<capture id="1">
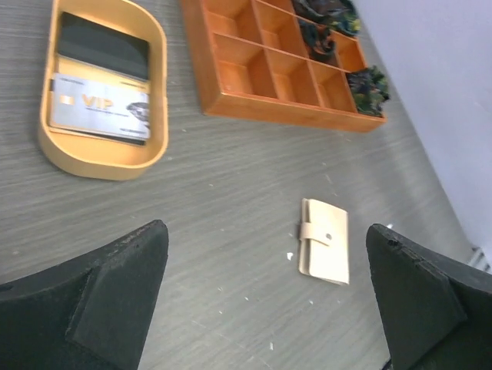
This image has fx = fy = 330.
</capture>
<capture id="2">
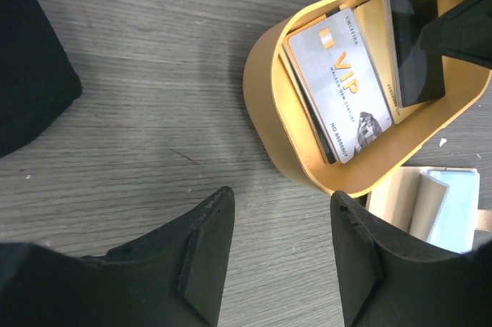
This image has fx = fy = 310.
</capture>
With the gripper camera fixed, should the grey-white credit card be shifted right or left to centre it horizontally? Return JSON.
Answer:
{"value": "left"}
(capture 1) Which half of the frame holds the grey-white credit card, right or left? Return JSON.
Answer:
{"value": "left"}
